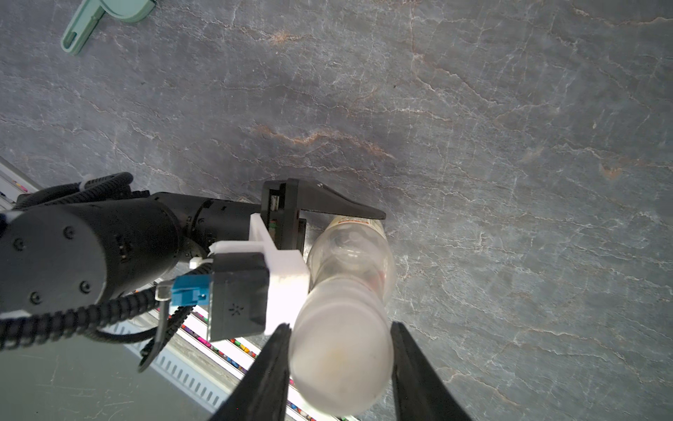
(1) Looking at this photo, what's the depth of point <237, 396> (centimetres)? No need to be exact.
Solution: 6 centimetres
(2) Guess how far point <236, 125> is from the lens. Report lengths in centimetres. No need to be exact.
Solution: 29 centimetres
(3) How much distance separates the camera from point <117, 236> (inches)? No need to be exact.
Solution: 5 inches
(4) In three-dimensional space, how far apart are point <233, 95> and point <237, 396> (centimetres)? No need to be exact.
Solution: 30 centimetres
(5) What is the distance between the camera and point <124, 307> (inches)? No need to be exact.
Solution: 4 inches
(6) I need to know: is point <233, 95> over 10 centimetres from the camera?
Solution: yes
